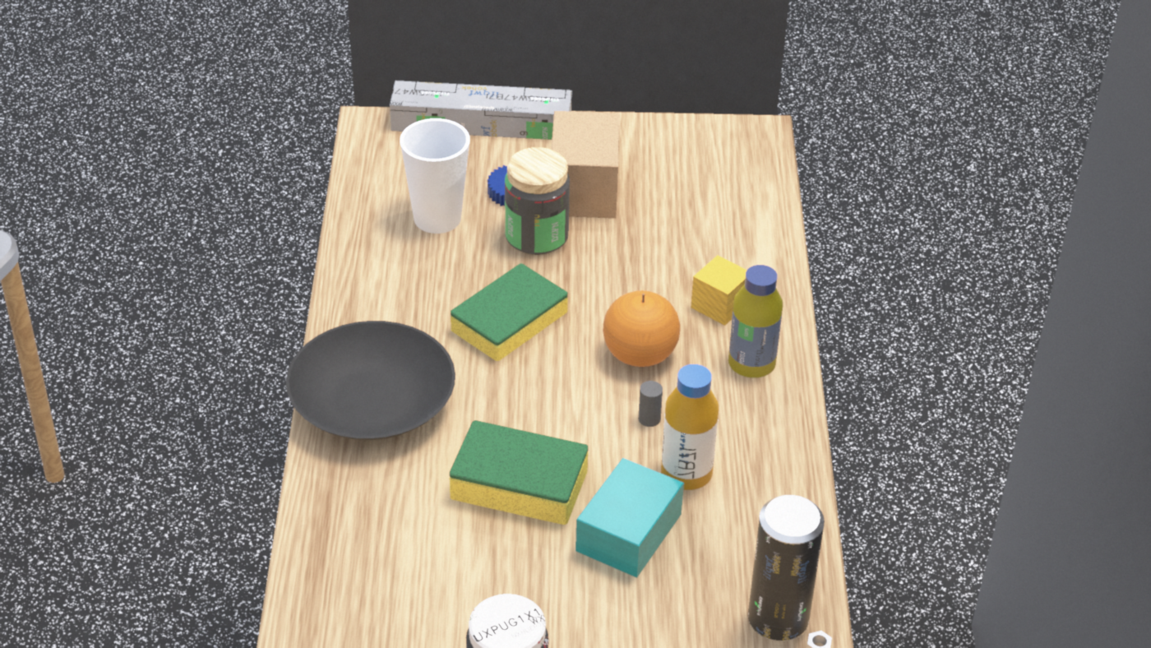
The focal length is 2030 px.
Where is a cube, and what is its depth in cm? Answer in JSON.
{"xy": [717, 289], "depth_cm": 200.4}
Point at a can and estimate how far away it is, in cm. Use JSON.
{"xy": [785, 567], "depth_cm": 166.6}
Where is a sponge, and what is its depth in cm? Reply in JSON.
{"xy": [519, 472], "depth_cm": 182.6}
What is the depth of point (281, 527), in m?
1.819
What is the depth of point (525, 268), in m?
2.042
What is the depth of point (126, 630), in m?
2.874
